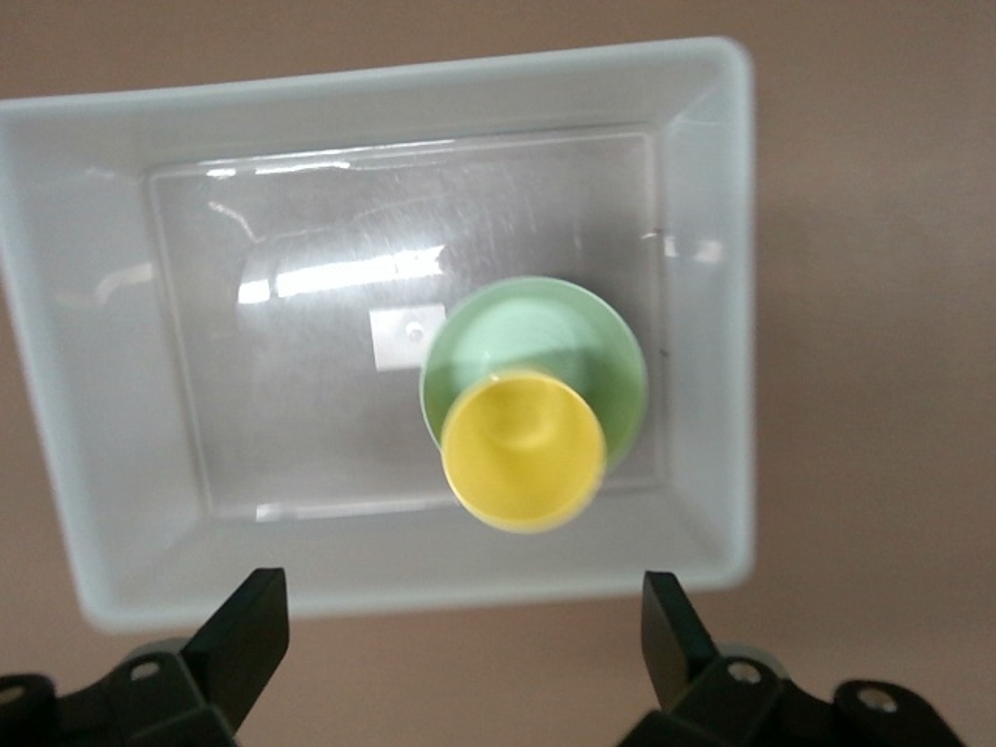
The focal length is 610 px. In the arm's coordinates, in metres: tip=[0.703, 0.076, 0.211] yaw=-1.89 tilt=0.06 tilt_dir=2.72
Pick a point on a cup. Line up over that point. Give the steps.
Cup: pixel (531, 442)
Spot straight below the gripper: (485, 455)
Offset right in the picture ≈ 0.025 m
Offset up in the picture ≈ 0.003 m
Picture right, in the arm's axes = (cos(yaw), sin(yaw)) = (cos(-1.89), sin(-1.89)) = (-0.314, -0.949)
Picture up, in the arm's axes = (-sin(yaw), cos(yaw)) = (0.949, -0.314)
Move = offset right × picture right + offset up × picture up = 0.025 × (-0.314, -0.949) + 0.003 × (0.949, -0.314) = (-0.005, -0.025) m
New position = tip + move = (0.703, 0.076) + (-0.005, -0.025) = (0.698, 0.051) m
Length of the move = √((-0.005)² + (-0.025)²) = 0.025 m
Already lined up (within 0.02 m)? 0.025 ≥ 0.02, so no
